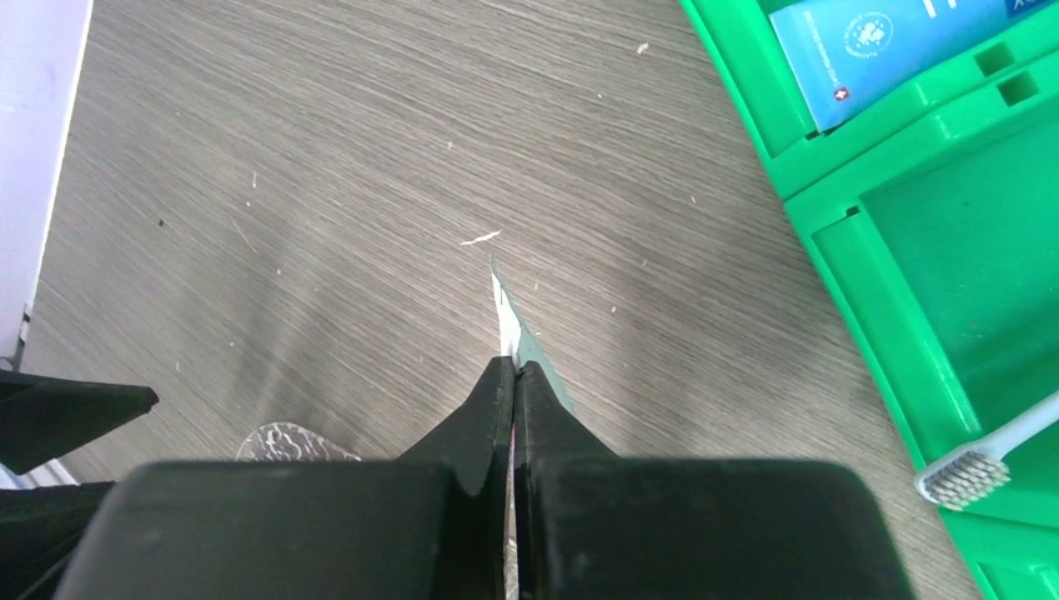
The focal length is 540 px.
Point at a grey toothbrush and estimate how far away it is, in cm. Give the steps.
Location: (960, 478)
Opposite edges: (985, 437), (1009, 479)
Span in pixels = √((1009 − 985)² + (479 − 437)²) = 48 px
Real span ≈ 1.3 cm
Depth = focal length × real span / span in pixels = 540 × 1.3 / 48 = 14.6 cm
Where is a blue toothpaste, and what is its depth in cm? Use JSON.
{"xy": [862, 44], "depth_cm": 17.6}
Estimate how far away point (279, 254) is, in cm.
36.5
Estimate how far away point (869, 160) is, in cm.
16.2
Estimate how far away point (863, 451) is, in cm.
22.1
